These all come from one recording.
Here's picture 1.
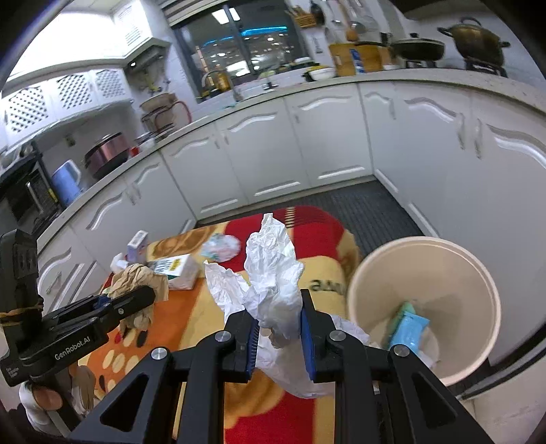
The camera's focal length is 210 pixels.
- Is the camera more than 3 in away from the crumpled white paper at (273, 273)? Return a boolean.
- true
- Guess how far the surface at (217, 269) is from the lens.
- roughly 5.7 in
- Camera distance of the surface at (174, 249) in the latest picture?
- roughly 16.9 in
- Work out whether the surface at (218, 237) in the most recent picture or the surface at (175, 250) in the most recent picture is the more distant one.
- the surface at (175, 250) in the most recent picture
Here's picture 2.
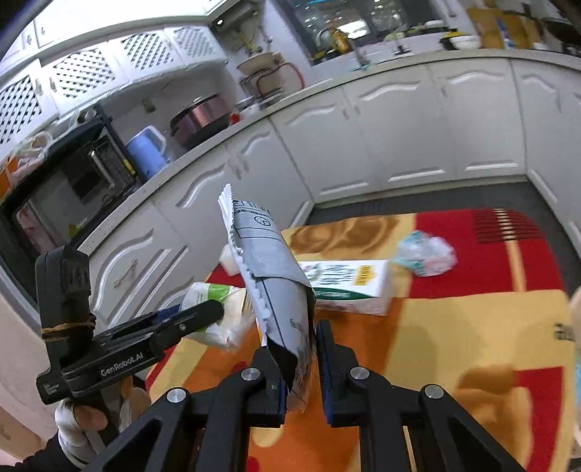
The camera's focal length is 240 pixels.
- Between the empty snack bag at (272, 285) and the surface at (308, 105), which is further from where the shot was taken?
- the surface at (308, 105)
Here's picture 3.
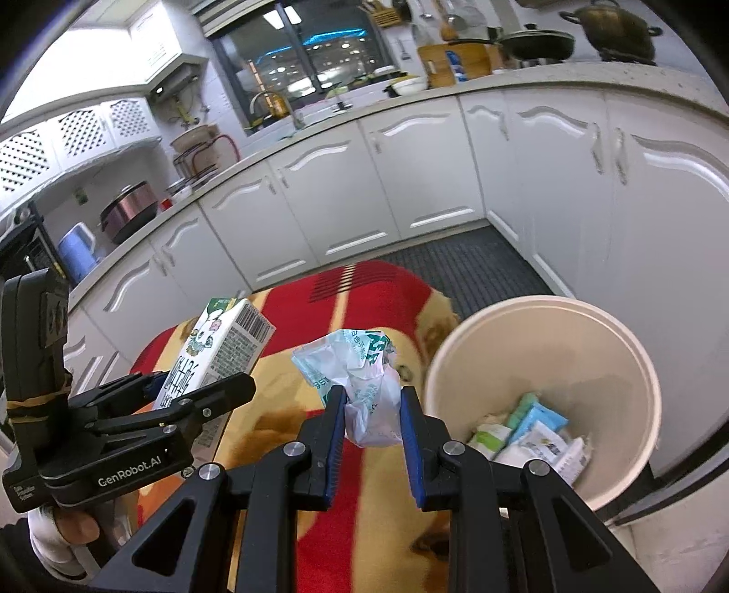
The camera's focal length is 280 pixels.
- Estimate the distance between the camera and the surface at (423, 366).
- roughly 11.8 in
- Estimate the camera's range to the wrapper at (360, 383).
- roughly 5.0 in
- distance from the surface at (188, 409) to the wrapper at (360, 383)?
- roughly 3.4 in
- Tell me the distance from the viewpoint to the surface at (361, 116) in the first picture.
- roughly 41.4 in
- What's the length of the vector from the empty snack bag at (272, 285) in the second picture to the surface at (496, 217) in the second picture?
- roughly 12.5 in
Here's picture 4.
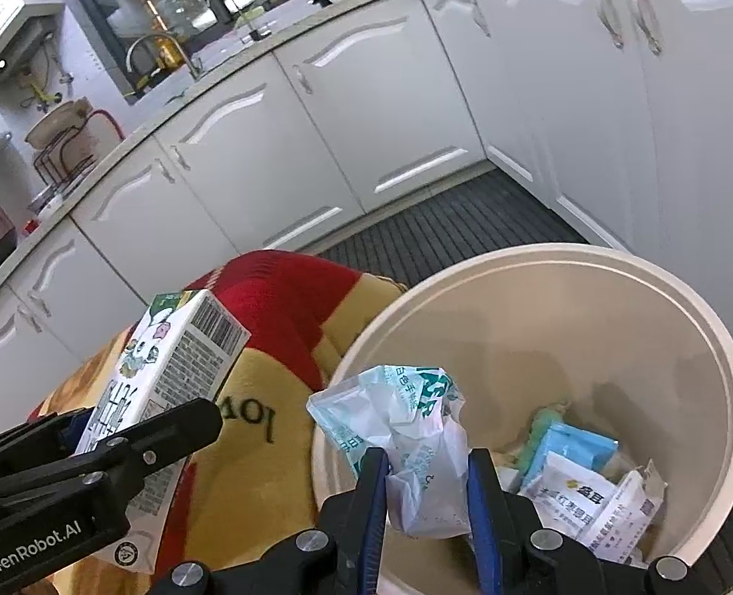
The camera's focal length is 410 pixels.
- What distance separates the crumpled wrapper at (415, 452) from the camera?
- roughly 4.7 in
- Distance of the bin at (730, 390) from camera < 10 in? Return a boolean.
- true
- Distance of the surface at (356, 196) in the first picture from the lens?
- roughly 49.5 in
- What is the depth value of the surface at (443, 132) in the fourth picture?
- roughly 50.2 in
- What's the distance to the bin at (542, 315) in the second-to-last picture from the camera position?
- roughly 12.2 in
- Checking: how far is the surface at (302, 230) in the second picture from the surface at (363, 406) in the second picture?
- roughly 15.3 in
